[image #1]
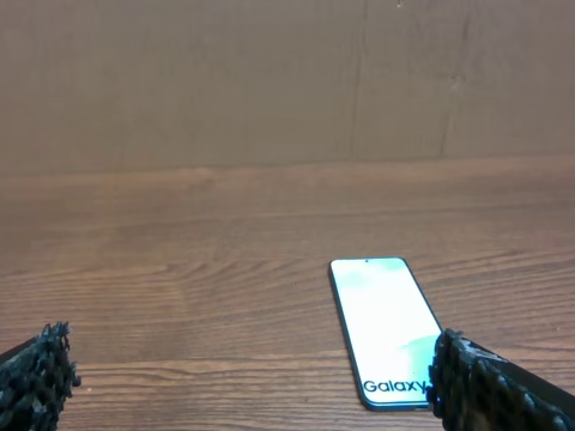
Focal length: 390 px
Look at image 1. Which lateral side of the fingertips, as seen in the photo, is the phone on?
right
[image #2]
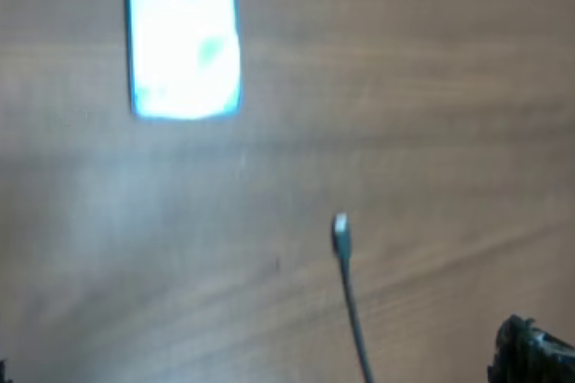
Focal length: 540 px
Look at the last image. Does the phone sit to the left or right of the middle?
left
